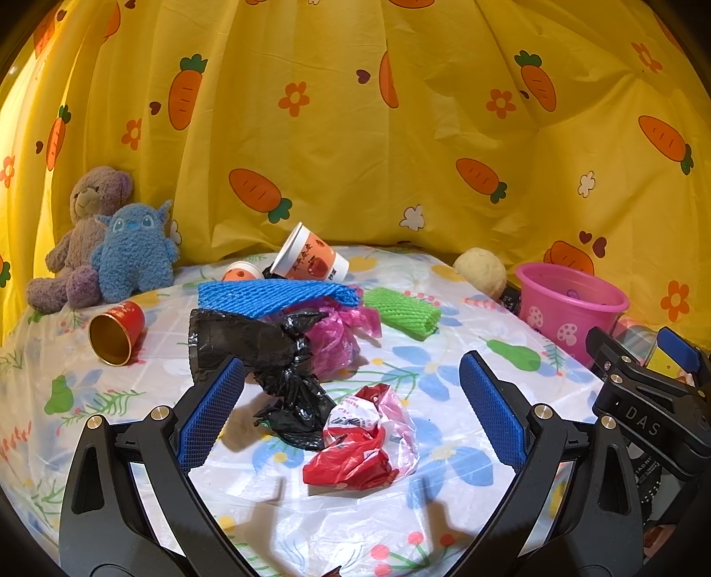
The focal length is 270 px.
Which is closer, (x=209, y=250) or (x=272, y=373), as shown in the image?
(x=272, y=373)

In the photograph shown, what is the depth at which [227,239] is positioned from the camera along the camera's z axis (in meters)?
0.518

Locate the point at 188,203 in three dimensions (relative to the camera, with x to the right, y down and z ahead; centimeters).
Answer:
(-32.2, -15.7, 44.6)

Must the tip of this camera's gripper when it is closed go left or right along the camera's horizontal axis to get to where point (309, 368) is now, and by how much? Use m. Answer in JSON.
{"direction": "left", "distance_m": 0.035}

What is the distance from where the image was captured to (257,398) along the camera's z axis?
0.787 ft

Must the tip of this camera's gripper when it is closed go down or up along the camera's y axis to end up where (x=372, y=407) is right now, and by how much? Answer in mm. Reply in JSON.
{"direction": "down", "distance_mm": 57}

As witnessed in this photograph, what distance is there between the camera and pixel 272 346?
184 mm

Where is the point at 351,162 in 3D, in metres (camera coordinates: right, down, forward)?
(-0.001, -0.239, 0.501)

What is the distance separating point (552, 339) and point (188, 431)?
1.486 feet

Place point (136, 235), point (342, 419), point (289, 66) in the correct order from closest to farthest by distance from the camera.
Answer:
1. point (342, 419)
2. point (136, 235)
3. point (289, 66)

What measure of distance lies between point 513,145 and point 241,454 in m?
0.830

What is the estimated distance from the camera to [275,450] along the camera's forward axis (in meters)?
0.187

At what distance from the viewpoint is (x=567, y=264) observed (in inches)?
21.11

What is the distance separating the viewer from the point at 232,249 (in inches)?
21.17

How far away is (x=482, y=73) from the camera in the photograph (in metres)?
0.447

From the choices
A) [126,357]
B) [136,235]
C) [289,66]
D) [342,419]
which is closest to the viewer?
[342,419]

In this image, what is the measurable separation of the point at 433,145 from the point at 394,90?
20.1cm

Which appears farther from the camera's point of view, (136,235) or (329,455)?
(136,235)

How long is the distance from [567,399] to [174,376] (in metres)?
0.457

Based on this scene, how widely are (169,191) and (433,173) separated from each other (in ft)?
2.015

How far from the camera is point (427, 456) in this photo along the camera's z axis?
18.6cm

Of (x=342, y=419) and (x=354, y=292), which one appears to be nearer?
(x=342, y=419)

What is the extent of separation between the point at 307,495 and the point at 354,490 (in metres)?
0.035

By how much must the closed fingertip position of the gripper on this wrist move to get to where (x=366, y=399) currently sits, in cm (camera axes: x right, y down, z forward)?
(1.2, 6.0, 7.6)

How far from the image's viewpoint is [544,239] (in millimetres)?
591

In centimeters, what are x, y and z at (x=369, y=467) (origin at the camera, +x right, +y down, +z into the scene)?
(1.1, 12.3, 15.0)

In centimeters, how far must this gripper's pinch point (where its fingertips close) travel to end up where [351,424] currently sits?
7.3
